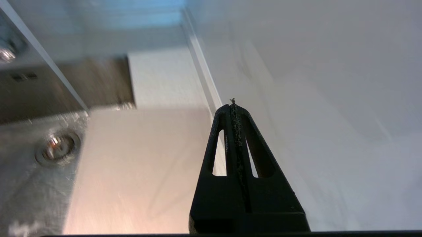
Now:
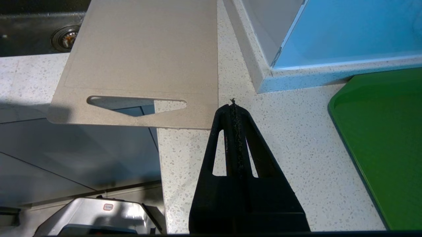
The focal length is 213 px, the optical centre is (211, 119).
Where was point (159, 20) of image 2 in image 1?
[154, 174]
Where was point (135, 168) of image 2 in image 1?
out of view
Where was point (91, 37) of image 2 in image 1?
[83, 211]
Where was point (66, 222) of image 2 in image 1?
out of view
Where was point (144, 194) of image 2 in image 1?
out of view
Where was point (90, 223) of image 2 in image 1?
out of view
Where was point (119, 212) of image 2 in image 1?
out of view
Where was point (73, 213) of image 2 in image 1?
out of view
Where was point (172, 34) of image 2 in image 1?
[170, 192]
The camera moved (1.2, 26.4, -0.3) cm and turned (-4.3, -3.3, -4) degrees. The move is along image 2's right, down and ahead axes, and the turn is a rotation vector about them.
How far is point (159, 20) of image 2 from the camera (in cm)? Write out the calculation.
Match in image 1: (154, 174)
Lens distortion: small
With the camera's turn undone = (154, 174) rotated by (4.3, 3.3, 4) degrees = (165, 153)
Disparity in y = 153 - 20 = 133 px
Pixels from centre = 153 - 119 = 34 px
Depth = (focal length * move down - pixels from centre * move ahead) / disparity = (213 * 26.4 - 34 * (-0.3)) / 133 = (5623.2 - (-10.2)) / 133 = 5633.4 / 133 = 42.4 cm
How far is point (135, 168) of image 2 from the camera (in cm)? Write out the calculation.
Match in image 1: out of view, so can't triangulate
Estimated depth ~ 78.7 cm
